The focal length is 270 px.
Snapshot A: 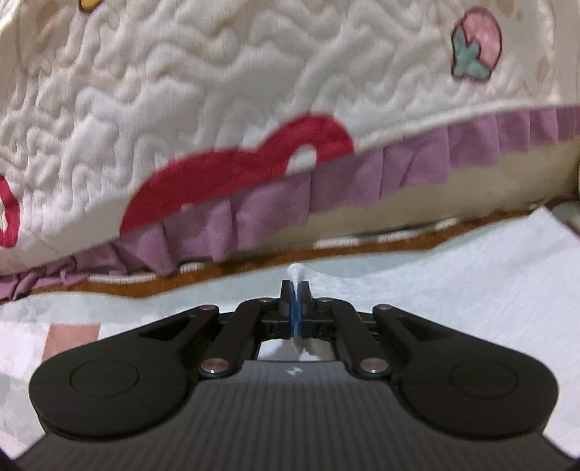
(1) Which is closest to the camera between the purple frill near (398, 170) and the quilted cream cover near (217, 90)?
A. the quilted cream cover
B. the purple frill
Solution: A
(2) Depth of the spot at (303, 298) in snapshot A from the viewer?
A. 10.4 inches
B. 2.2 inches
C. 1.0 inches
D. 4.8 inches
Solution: D
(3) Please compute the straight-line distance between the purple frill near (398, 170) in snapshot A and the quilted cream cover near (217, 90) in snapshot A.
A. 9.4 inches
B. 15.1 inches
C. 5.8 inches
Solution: C
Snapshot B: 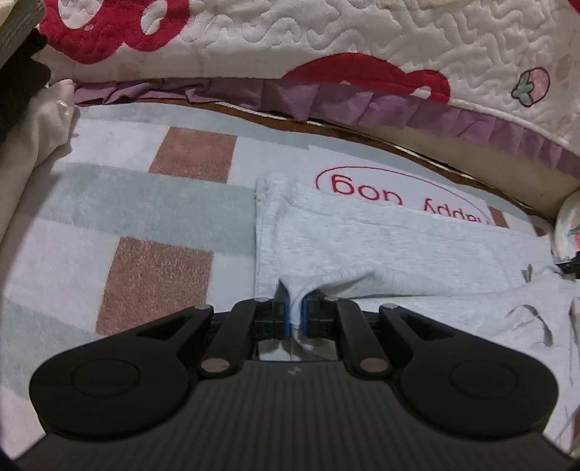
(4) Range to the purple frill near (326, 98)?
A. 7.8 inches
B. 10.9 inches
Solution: B
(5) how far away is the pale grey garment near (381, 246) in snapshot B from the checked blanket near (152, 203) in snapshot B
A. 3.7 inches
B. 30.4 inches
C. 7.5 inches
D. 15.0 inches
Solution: C
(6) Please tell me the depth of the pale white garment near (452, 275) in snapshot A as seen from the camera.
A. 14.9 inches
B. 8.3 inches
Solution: B
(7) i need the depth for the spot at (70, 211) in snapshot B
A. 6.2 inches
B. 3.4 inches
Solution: A
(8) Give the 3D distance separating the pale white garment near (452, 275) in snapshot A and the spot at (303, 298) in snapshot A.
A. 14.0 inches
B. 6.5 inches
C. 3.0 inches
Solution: B
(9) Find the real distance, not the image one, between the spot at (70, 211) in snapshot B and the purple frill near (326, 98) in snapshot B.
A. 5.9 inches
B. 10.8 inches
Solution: B
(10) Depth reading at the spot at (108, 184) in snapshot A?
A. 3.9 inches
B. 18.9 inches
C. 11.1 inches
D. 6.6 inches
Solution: D
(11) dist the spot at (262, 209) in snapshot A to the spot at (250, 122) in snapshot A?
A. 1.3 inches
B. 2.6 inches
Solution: B
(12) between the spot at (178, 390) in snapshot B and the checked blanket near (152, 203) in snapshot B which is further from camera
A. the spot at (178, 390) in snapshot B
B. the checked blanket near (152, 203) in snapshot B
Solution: B
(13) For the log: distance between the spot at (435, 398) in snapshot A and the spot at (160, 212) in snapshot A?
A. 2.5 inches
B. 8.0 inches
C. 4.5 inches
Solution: B
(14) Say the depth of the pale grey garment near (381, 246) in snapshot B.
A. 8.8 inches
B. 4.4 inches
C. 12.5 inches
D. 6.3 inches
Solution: A
